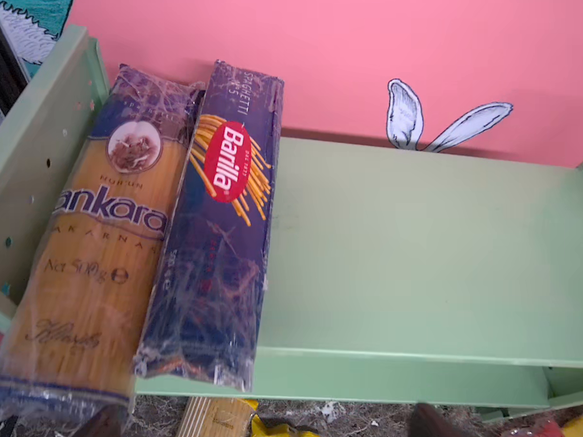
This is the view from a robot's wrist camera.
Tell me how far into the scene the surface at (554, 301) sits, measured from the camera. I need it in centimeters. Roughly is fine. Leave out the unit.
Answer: 27
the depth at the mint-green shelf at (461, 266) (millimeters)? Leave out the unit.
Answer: 271
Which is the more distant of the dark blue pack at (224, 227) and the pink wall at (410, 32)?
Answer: pink wall
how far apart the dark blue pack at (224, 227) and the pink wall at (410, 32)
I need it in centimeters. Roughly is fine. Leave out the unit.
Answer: 31
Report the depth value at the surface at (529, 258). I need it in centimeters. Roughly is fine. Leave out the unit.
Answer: 29
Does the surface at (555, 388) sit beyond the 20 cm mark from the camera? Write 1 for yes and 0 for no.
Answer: 1
